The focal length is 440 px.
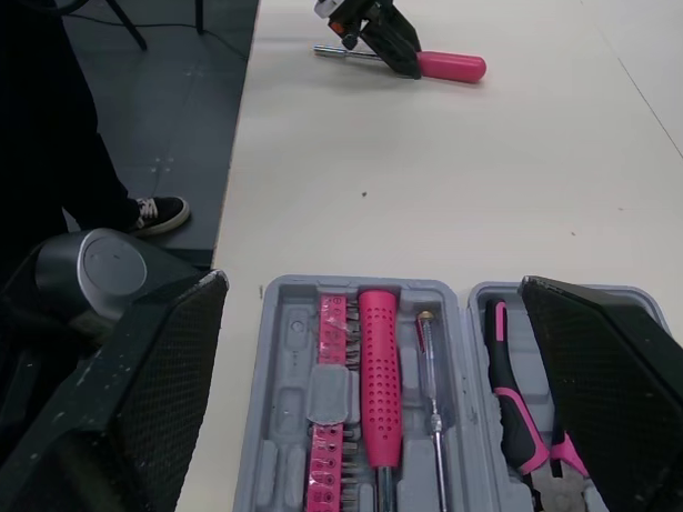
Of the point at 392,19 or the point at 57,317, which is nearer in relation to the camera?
the point at 57,317

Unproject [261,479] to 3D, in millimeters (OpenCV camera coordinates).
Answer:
(-39, 110, 212)

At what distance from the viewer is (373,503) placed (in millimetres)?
213

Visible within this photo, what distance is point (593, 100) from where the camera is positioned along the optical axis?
1.365ft

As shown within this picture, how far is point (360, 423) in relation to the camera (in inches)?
9.31

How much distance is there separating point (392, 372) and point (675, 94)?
0.418 m

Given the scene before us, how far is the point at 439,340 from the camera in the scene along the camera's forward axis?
25.7 centimetres

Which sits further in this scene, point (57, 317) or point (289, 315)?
point (57, 317)

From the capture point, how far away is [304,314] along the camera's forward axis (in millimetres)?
278

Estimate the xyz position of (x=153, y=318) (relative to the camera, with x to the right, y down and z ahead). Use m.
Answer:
(-0.030, 0.010, 0.069)

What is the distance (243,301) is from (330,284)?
6.2 cm

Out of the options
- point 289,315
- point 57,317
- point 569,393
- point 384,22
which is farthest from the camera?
point 384,22

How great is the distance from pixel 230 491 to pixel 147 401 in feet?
0.648

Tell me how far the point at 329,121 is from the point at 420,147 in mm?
85

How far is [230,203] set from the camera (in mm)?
337

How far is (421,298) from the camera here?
0.268m

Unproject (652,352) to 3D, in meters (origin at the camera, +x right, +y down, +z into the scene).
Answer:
(0.046, 0.014, 0.064)

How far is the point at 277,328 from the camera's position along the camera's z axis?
26.4cm

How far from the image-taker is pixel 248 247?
314mm

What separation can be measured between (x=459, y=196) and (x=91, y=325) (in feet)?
1.040

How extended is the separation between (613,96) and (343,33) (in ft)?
0.890

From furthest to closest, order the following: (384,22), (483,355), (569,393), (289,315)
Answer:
(384,22), (289,315), (483,355), (569,393)

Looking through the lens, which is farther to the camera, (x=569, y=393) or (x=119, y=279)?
(x=119, y=279)
